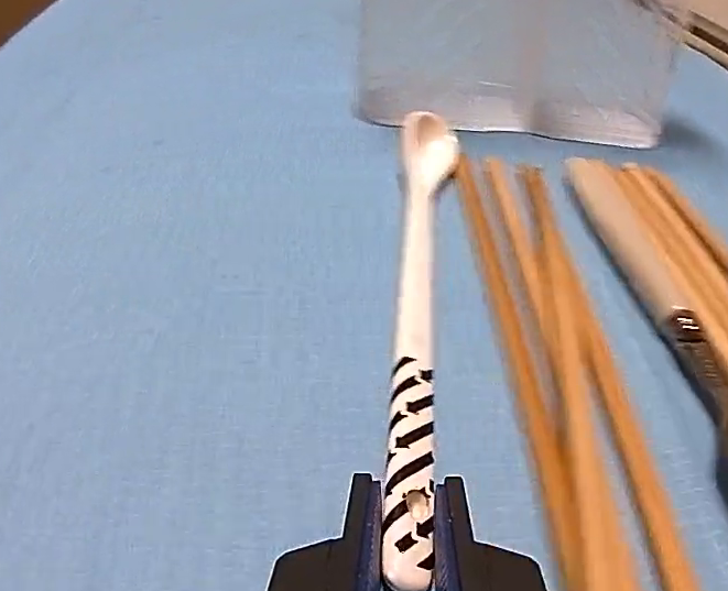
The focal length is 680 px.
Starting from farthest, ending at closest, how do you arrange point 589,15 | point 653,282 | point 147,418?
point 589,15 > point 653,282 > point 147,418

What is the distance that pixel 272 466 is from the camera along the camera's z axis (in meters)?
0.14

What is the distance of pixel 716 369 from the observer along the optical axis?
157 mm

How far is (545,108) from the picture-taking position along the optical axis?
0.929 feet

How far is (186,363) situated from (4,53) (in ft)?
1.13

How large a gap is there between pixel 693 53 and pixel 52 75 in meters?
0.44

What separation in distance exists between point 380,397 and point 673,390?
0.08m

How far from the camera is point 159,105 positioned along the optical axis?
0.30 metres

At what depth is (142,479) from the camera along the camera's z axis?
0.13 metres

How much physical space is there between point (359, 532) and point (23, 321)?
0.12m

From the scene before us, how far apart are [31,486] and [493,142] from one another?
222 mm

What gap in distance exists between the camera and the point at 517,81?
277mm

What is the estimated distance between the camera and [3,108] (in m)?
0.30

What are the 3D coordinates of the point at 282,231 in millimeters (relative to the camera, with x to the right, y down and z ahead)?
(-26, -20, 213)

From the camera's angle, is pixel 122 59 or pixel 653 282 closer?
pixel 653 282

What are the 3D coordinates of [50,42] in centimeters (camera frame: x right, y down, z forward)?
(-21.1, -16.9, 39.5)

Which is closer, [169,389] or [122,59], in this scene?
[169,389]

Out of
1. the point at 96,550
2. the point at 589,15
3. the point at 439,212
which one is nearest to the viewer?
the point at 96,550

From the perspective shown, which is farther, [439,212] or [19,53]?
[19,53]

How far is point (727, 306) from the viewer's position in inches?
7.21

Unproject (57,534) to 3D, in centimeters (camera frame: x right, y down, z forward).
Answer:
(-6.3, 4.7, 12.1)

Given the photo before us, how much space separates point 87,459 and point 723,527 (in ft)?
0.46

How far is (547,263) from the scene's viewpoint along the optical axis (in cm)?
20.1
